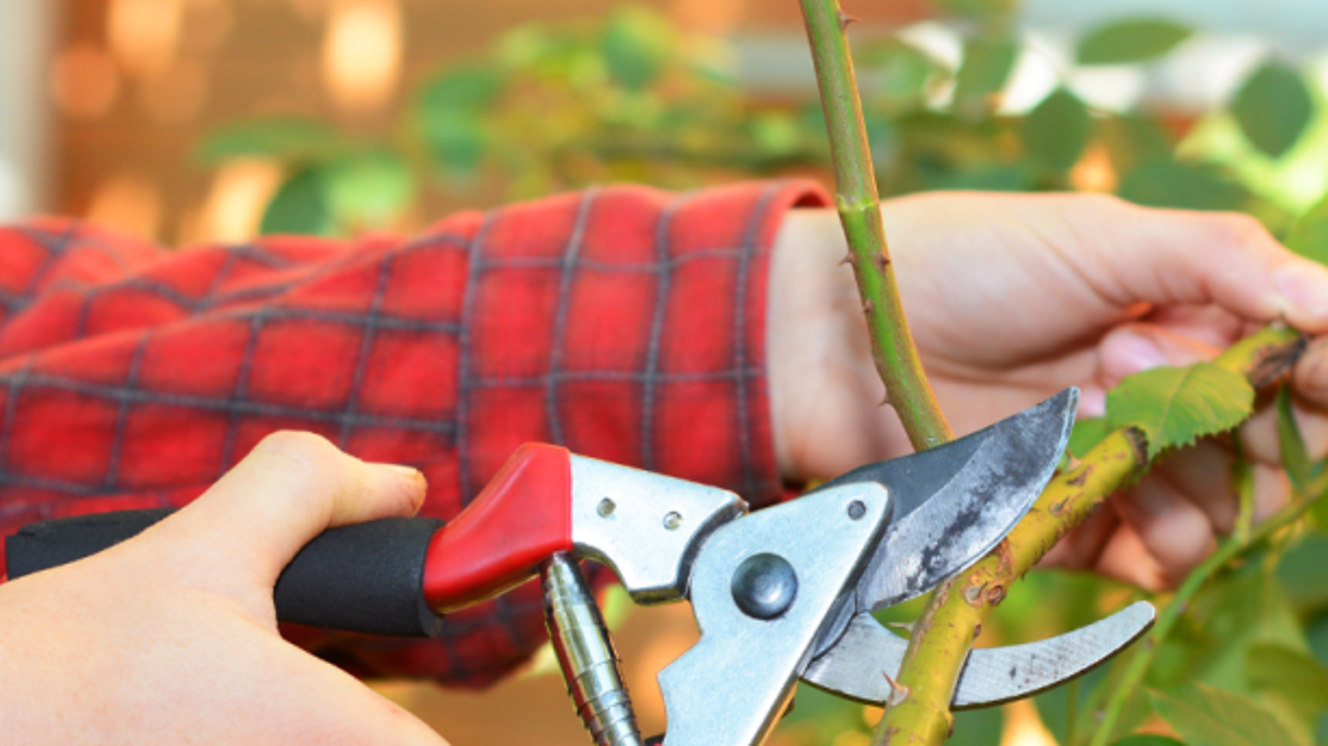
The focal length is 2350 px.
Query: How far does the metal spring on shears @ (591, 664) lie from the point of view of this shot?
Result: 41.2cm
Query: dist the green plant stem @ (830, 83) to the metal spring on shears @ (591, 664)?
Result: 11.6cm
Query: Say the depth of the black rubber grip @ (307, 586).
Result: 40.9cm
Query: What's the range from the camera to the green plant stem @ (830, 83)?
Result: 35.3cm
